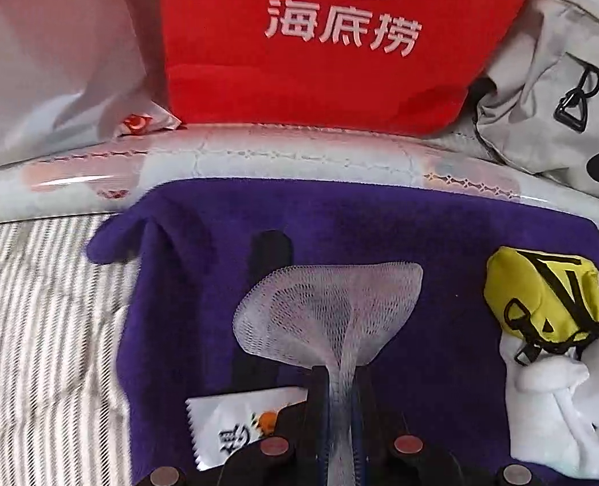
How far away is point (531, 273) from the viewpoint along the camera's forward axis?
0.585 ft

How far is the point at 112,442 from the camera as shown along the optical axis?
0.444 feet

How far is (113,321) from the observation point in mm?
168

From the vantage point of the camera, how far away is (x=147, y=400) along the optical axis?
121 mm

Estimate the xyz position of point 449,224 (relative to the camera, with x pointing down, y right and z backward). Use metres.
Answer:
(-0.013, 0.093, -0.205)

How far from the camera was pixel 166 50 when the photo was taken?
0.648 feet

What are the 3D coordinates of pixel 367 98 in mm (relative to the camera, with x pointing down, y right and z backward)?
(-107, 46, -238)

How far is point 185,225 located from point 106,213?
2.82 inches

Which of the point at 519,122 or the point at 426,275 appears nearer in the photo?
the point at 426,275

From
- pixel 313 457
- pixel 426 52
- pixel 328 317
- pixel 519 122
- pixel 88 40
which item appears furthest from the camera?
pixel 519 122

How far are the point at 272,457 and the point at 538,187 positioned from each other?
0.27 meters

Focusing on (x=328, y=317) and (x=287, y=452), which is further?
(x=328, y=317)

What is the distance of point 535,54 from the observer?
0.699ft

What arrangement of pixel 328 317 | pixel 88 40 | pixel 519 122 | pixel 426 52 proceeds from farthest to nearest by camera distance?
1. pixel 519 122
2. pixel 426 52
3. pixel 88 40
4. pixel 328 317

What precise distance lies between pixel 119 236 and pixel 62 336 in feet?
0.22

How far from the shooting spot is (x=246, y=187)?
0.18m

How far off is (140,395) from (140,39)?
0.23 m

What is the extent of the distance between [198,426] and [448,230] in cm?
17.8

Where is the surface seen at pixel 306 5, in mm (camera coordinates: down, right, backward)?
(-144, 0, -176)

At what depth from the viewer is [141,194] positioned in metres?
0.18

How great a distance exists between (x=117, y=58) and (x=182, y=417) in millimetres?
216

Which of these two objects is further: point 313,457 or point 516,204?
point 516,204

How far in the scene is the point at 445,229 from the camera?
0.20 meters
